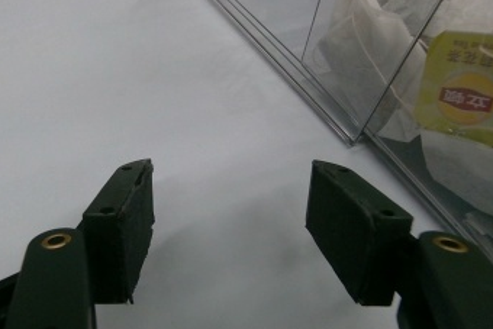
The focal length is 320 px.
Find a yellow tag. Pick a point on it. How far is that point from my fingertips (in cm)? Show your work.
Where the fingertips would meet: pixel (227, 186), depth ~ 11.4 cm
Yellow tag: pixel (461, 106), depth ~ 9.7 cm
Ahead = object depth - fingertip depth = 9.7 - 11.4 = -1.7 cm
Right of the fingertips ~ 7.2 cm
Down from the fingertips ~ -2.6 cm
Straight-line distance = sqrt(ahead**2 + right**2 + down**2) = sqrt((-1.7)**2 + 7.2**2 + (-2.6)**2) = 7.8 cm
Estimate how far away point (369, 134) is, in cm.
14.1
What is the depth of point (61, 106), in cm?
15.9
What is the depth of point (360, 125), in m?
0.140
